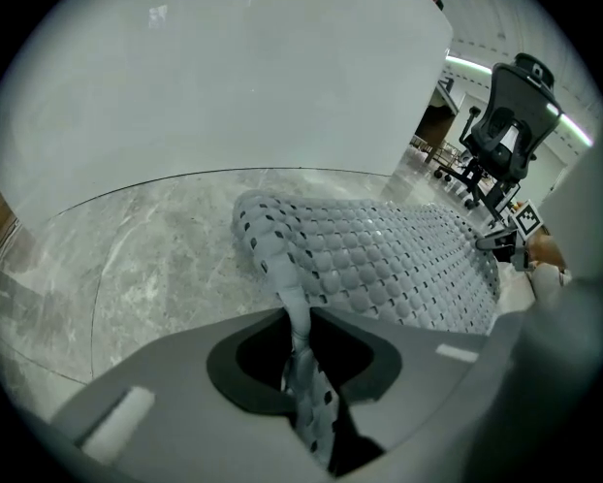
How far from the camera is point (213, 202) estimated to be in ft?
0.696

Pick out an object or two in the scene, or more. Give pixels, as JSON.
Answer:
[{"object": "mat", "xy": [382, 259]}, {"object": "white curved wall", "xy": [218, 89]}]

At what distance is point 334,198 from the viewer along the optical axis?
0.284 meters

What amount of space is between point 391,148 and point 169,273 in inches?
23.53

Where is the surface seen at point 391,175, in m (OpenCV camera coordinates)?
(0.334, -0.246, 0.466)

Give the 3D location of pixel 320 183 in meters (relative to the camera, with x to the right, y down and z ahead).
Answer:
(0.042, -0.128, 0.310)

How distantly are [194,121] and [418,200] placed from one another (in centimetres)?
64.3

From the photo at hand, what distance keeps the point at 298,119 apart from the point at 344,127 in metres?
0.119

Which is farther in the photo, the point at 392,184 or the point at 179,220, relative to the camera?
the point at 392,184

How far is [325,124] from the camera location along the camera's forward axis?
273 mm

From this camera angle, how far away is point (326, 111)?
24.9 cm

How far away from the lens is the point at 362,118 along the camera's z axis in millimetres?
280

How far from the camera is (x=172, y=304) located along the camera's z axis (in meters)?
0.116

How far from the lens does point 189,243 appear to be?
160 mm

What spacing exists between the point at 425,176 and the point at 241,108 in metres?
1.072

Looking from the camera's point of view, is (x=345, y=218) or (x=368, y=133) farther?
(x=368, y=133)

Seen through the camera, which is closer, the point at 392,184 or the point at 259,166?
the point at 259,166

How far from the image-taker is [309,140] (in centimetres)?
29.3
